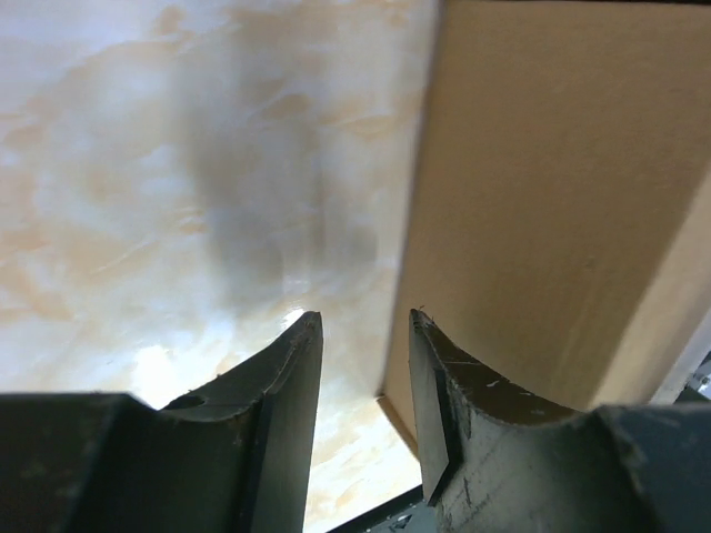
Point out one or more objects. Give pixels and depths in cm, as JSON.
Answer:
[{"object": "box", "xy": [556, 189], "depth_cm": 10.6}]

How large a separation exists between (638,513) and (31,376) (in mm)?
153

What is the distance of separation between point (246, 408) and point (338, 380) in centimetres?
13.3

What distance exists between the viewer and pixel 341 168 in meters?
0.144

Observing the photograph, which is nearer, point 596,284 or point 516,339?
point 596,284

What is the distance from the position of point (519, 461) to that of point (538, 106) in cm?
8.8

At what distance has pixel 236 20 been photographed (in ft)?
0.355

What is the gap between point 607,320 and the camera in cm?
9.9

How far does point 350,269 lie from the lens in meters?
0.168

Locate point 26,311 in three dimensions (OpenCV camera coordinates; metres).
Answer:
(-0.092, 0.012, 0.117)

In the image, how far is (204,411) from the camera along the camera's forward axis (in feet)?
0.218

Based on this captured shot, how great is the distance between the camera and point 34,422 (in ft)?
0.109

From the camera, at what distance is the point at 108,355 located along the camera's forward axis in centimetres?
13.6

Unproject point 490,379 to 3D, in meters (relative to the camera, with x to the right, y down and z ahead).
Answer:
(0.026, 0.023, 0.087)

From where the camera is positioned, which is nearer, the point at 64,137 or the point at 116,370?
the point at 64,137

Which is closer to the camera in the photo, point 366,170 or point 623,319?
point 623,319

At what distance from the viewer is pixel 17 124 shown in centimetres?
9.7

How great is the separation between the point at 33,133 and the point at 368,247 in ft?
0.349
